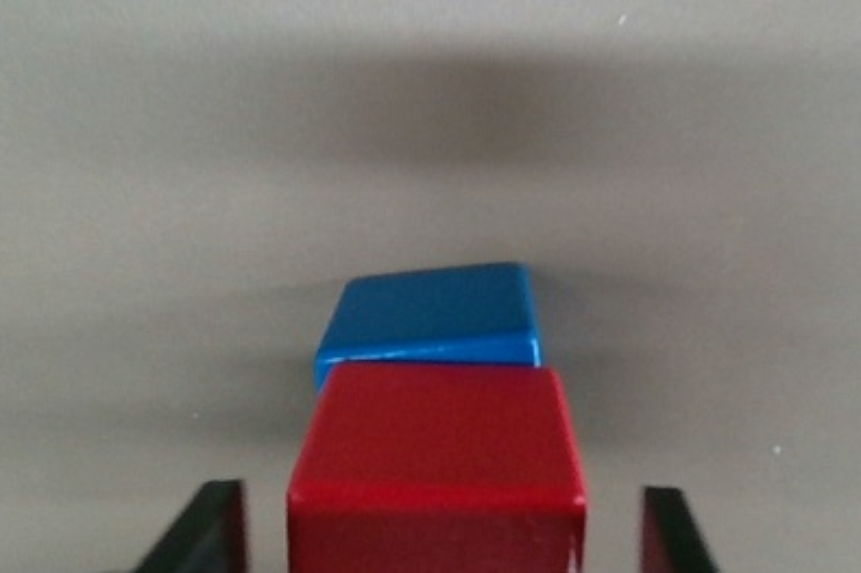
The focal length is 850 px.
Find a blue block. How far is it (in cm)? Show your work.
Position in the image: (432, 321)
Edges: (324, 335), (534, 311)
Apparent size = sqrt((534 - 324)^2 + (335 - 311)^2) = 211 px
Physical size ≈ 4.8 cm
Depth = focal length * physical size / apparent size = 850 * 4.8 / 211 = 19.3 cm
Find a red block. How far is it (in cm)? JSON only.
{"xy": [437, 571], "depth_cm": 13.8}
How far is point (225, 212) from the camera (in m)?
0.221
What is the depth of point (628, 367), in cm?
23.8
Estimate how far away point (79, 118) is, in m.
0.213
